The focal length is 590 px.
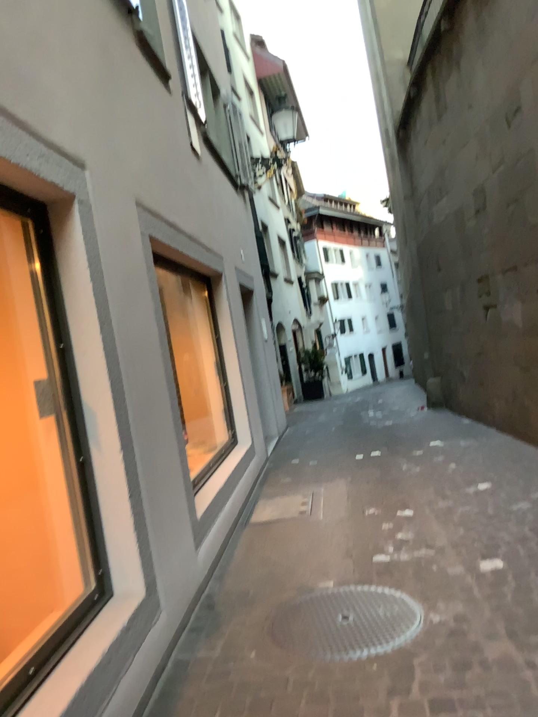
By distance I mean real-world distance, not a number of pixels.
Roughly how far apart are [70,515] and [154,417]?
0.59m

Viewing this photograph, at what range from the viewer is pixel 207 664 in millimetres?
2482

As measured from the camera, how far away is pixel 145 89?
384 cm

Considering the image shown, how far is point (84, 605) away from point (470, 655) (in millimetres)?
1486

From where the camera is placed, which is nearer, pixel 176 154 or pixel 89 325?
pixel 89 325

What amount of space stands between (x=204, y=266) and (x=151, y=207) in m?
1.28

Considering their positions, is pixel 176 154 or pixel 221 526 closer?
pixel 221 526

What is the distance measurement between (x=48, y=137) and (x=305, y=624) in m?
2.32

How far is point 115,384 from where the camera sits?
2549 mm

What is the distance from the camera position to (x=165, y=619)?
2580 millimetres

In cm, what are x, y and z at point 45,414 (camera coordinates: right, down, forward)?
(-94, 27, 251)

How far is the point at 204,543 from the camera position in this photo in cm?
349

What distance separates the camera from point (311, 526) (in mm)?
4055

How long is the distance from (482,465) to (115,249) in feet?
11.5

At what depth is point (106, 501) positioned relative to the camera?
8.28ft

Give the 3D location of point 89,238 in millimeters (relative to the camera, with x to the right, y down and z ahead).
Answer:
(-758, -480, 2529)

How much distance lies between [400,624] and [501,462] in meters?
2.62

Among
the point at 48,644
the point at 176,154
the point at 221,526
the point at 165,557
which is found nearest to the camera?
the point at 48,644

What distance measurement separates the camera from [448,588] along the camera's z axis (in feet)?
9.32

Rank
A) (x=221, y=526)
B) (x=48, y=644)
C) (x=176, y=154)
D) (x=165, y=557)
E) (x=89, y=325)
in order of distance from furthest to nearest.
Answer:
(x=176, y=154), (x=221, y=526), (x=165, y=557), (x=89, y=325), (x=48, y=644)

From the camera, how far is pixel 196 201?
16.3ft

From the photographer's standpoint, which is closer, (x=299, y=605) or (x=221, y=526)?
(x=299, y=605)

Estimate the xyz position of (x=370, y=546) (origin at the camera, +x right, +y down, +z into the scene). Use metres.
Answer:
(0.61, 1.17, 3.56)
